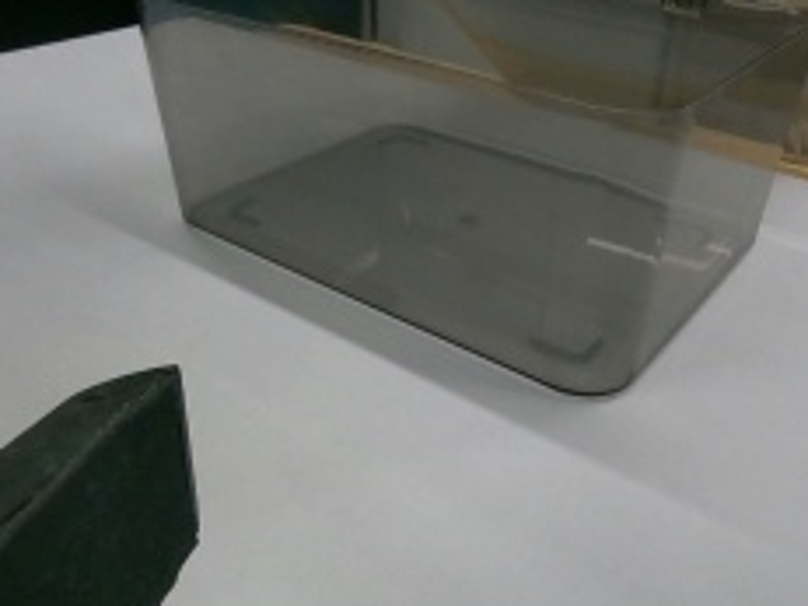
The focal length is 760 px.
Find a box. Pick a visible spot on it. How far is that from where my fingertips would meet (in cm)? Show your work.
Where the fingertips would meet: at (534, 404), depth ≈ 11.2 cm
Box: at (445, 113), depth ≈ 22.7 cm
Ahead = object depth − fingertip depth = 22.7 − 11.2 = 11.5 cm
Right of the fingertips ≈ -1.7 cm
Down from the fingertips ≈ -7.8 cm
Total distance = √(ahead² + right² + down²) = √(11.5² + (-1.7)² + (-7.8)²) = 14.0 cm
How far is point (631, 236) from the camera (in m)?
0.224
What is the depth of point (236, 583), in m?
0.192
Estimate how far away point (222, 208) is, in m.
0.320
